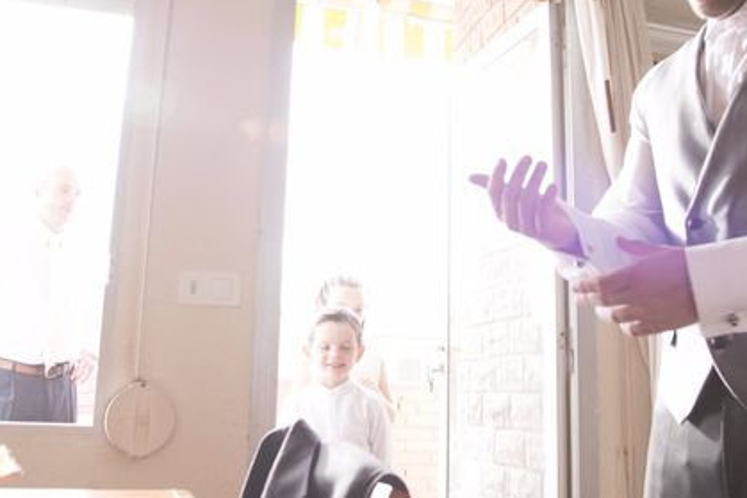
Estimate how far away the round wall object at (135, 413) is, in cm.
242.4
